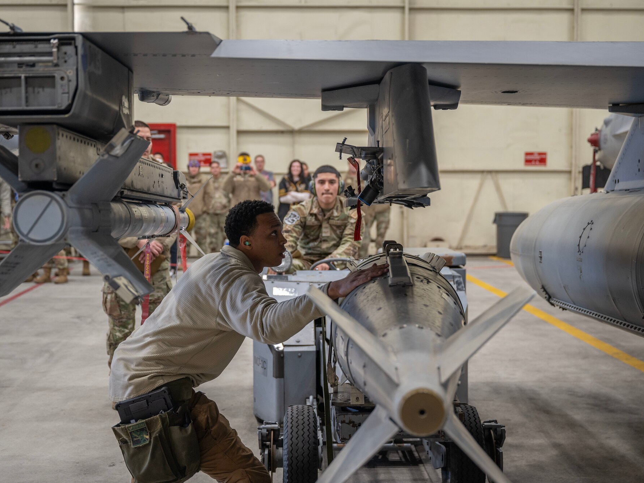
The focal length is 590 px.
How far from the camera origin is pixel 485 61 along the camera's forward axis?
8.36ft

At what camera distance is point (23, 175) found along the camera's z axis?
2135mm

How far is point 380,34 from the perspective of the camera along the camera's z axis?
13916 mm

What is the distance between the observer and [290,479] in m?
2.80

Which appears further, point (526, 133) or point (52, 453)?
point (526, 133)

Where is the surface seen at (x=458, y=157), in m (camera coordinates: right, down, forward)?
(3.37, -2.07, 14.53)

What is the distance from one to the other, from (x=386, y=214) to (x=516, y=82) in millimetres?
8484

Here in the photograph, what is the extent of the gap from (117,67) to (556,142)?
13.9 meters

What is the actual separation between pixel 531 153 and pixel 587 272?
11634mm

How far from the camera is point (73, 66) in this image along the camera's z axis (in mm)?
2131

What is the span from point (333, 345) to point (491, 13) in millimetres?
13406

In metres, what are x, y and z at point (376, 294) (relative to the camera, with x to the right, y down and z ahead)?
(0.20, 0.20, 2.19)

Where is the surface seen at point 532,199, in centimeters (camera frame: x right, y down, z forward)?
(524, -106, 1472)

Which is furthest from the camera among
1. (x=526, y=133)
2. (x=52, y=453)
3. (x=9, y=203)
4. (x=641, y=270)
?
(x=526, y=133)

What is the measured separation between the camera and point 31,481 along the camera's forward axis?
10.8 feet

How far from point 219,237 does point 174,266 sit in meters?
4.51

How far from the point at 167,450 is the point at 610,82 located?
9.24ft

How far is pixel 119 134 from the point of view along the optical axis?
7.00ft

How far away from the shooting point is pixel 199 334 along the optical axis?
8.62 feet

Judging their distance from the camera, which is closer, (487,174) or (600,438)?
(600,438)

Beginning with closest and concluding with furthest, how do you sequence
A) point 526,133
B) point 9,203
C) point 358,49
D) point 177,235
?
point 358,49 < point 177,235 < point 9,203 < point 526,133

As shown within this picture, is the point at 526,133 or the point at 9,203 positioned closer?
the point at 9,203

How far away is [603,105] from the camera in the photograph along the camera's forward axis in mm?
3750
